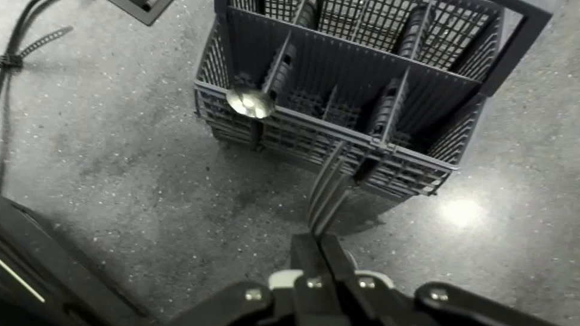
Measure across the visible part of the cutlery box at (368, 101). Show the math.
Actual size ≈ 23.3 cm
Endpoints: (194, 101), (485, 101)
Size in pixels = 485 - 194 = 291 px
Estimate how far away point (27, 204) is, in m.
0.469
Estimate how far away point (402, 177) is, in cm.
37.0
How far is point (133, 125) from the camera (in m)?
0.481
